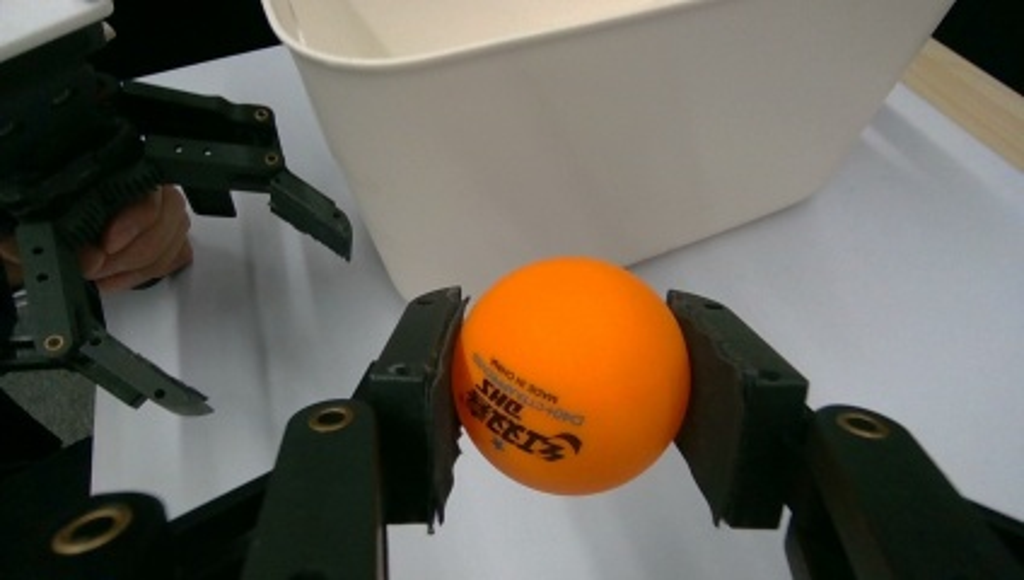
width of the orange ball in scene = 1.3 in.
direct distance the white handled bin near x=595, y=126–the orange ball near x=571, y=363 = 5.0 in.
greater camera distance (the orange ball, the white handled bin) = The white handled bin.
